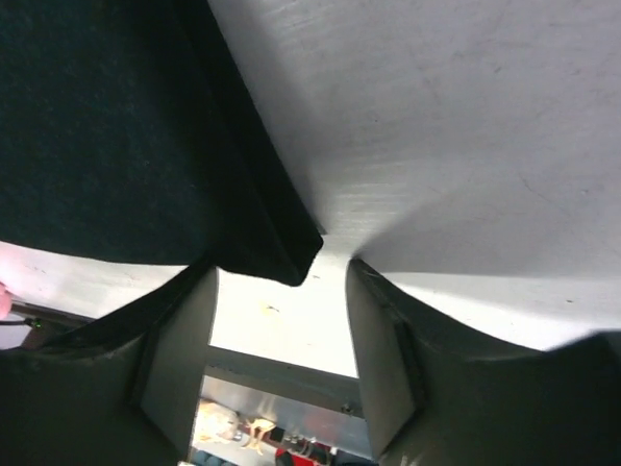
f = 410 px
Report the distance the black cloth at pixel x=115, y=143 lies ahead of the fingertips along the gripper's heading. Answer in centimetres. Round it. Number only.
1
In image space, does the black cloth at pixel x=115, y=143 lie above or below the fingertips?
above
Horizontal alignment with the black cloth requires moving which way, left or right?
left
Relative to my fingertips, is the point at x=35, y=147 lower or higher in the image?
higher
